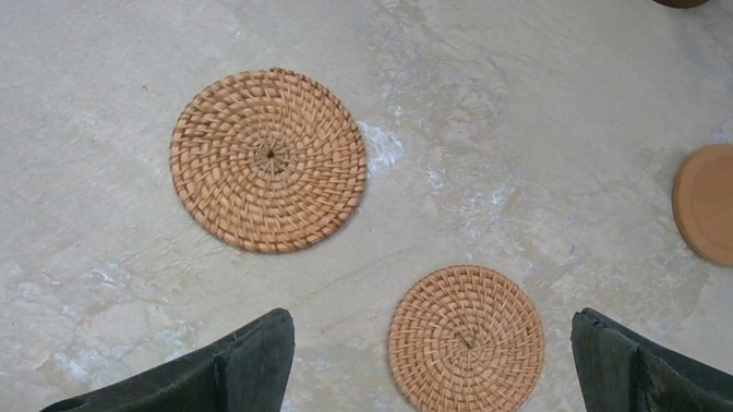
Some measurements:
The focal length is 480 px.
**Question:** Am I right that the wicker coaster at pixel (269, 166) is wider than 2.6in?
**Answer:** Yep.

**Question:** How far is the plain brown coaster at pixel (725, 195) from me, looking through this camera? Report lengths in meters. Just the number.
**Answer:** 0.340

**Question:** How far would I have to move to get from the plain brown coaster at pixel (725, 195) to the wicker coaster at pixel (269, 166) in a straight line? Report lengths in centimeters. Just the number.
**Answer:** 31.2

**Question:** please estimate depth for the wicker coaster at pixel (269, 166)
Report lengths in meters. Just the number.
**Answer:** 0.269

